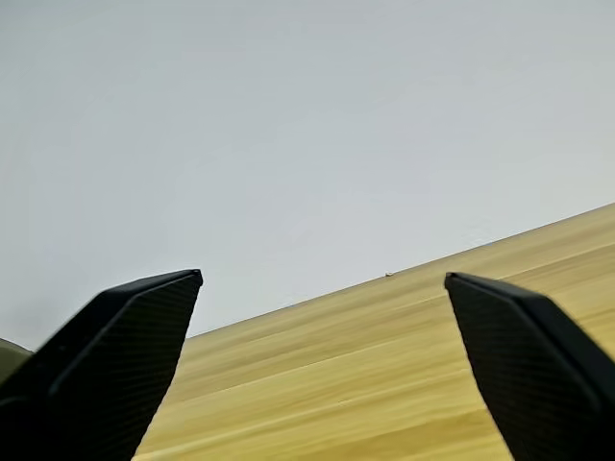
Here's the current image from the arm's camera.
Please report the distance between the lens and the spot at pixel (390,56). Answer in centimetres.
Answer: approx. 63.0 centimetres
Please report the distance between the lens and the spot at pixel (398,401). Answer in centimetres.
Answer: approx. 36.8 centimetres
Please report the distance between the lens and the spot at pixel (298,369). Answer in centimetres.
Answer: approx. 51.8 centimetres
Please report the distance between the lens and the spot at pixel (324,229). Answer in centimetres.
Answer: approx. 76.8 centimetres
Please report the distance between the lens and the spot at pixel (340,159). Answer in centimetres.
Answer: approx. 71.2 centimetres
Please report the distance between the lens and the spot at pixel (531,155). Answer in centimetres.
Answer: approx. 69.3 centimetres
